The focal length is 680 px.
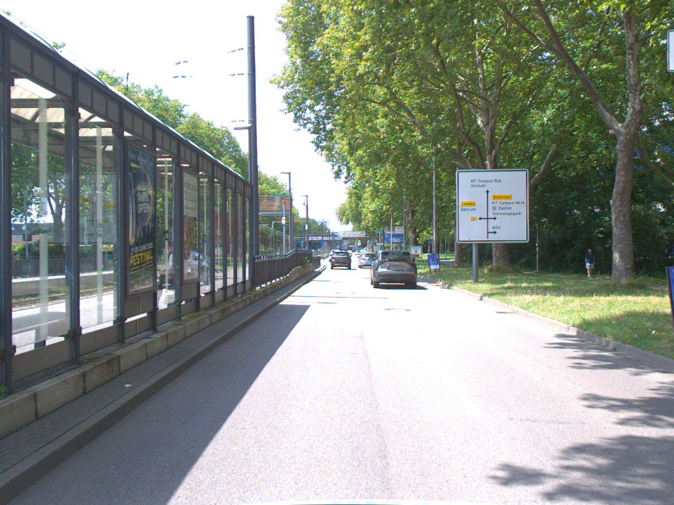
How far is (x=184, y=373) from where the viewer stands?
8.14 meters

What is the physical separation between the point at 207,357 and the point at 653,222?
47326 mm

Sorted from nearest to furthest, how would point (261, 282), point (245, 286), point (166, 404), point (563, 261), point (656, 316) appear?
point (166, 404) < point (656, 316) < point (245, 286) < point (261, 282) < point (563, 261)

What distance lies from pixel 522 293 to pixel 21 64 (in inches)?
703

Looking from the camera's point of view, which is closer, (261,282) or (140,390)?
(140,390)

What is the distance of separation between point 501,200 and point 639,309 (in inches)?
657

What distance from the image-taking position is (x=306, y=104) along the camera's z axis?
40657 millimetres

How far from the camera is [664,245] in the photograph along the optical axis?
49.7 m

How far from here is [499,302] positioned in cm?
2038

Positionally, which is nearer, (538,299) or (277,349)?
(277,349)

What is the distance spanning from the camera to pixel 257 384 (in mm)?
7753

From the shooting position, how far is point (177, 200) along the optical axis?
10.8 m

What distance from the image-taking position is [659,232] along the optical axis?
161ft

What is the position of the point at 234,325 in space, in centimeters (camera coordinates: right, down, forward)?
(-191, 128, 1265)

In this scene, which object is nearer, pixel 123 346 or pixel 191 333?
pixel 123 346

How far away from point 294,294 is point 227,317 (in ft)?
32.2

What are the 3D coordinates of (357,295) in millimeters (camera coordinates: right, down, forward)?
(694, 1444, 23800)

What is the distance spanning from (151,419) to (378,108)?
4213 centimetres

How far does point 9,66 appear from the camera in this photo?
5.40 metres

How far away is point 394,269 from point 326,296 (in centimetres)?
563

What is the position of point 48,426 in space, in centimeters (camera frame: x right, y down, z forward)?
(-227, 130, 536)

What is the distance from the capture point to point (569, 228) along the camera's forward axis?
52913 millimetres

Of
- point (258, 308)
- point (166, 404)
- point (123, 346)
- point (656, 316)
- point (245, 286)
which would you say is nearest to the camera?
point (166, 404)
